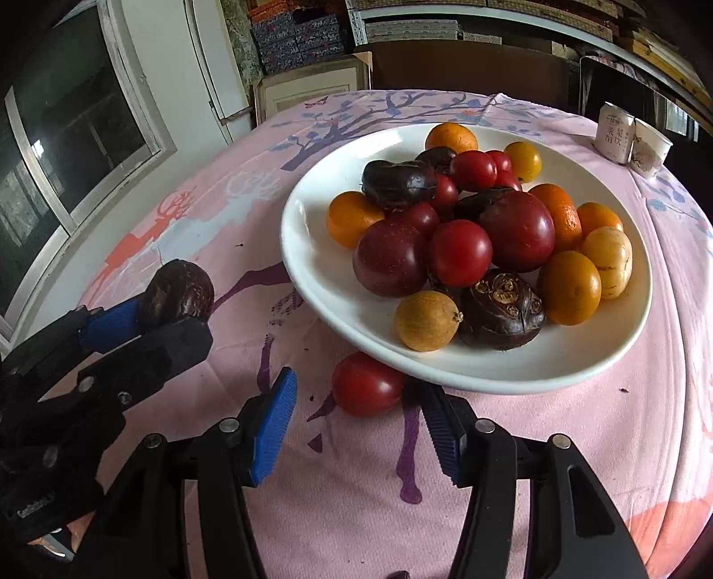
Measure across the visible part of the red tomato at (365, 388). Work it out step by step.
True span ≈ 3.1 cm
Endpoints: (333, 371), (397, 404)
Span in pixels = √((397 - 333)² + (404 - 371)²) = 72 px
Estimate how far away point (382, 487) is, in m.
0.099
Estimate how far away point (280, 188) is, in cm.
26.2
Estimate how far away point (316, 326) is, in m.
0.154
